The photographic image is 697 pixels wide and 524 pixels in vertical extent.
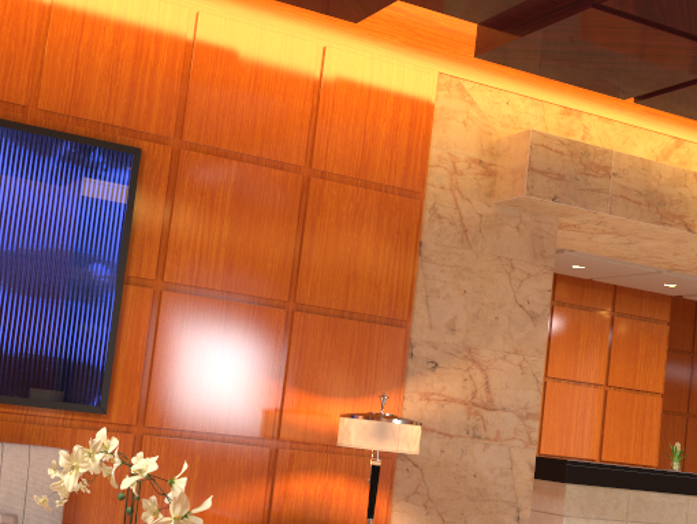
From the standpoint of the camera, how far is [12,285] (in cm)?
633

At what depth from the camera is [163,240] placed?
6.77 m

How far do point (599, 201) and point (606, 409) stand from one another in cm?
558

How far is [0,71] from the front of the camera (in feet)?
21.1

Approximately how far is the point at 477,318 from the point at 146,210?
2240 millimetres

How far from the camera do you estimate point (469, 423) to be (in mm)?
7582

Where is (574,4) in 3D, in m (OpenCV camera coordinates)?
(1.09, -1.24, 5.86)

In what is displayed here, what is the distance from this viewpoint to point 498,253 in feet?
25.5

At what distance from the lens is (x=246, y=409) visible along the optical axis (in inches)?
271

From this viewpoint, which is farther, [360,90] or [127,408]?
[360,90]

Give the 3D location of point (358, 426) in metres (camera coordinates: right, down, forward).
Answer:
(0.06, 0.87, 6.42)

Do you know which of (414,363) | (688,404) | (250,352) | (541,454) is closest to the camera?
(250,352)

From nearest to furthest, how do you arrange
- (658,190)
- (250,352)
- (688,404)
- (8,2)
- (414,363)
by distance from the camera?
(8,2) < (250,352) < (414,363) < (658,190) < (688,404)

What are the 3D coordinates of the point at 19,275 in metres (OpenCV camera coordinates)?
(-1.70, 0.07, 6.35)

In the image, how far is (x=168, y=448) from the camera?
6674 mm

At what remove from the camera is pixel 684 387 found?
50.6 ft

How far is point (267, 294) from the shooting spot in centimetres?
700

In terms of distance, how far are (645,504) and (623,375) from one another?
297 cm

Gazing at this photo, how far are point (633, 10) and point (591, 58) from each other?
2.47 feet

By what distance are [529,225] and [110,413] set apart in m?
3.00

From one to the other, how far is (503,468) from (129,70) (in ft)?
11.0

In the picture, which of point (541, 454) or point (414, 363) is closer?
point (414, 363)

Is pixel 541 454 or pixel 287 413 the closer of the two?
pixel 287 413
